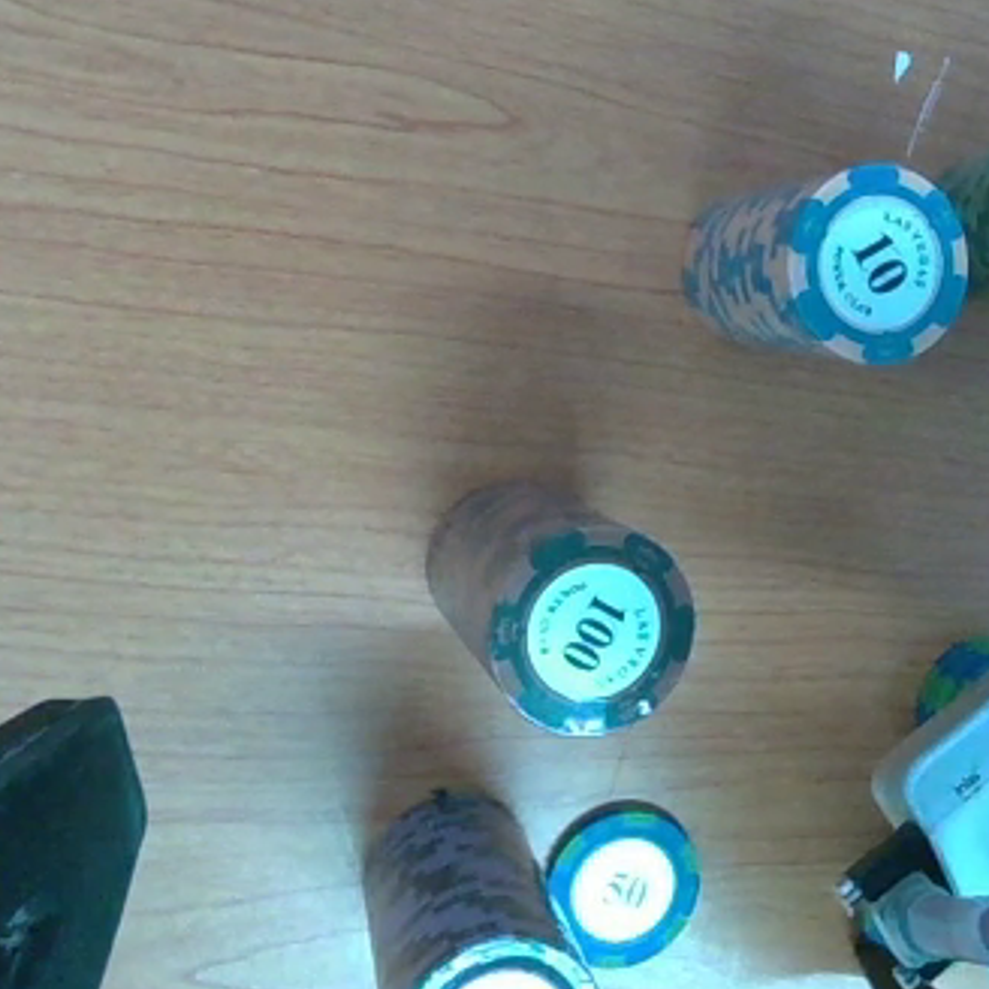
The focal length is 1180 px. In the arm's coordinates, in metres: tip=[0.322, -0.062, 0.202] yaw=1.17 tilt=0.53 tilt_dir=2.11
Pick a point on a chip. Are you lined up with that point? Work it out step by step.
Chip: pixel (622, 875)
Where the gripper would land: (407, 486)
Gap right in the picture ≈ 0.051 m
Gap up in the picture ≈ -0.098 m
Picture right, in the arm's axes = (cos(yaw), sin(yaw)) = (cos(1.17), sin(1.17)) = (0.390, 0.921)
Picture up, in the arm's axes = (-sin(yaw), cos(yaw)) = (-0.921, 0.390)
Move = gap right * picture right + gap up * picture up = 0.051 * (0.390, 0.921) + (-0.098) * (-0.921, 0.390) = (0.110, 0.009) m
New position = tip + move = (0.322, -0.062) + (0.110, 0.009) = (0.432, -0.053) m
Distance to move = sqrt(0.110^2 + 0.009^2) = 0.110 m
Lined up (within 0.02 m)? 0.110 >= 0.02, so no
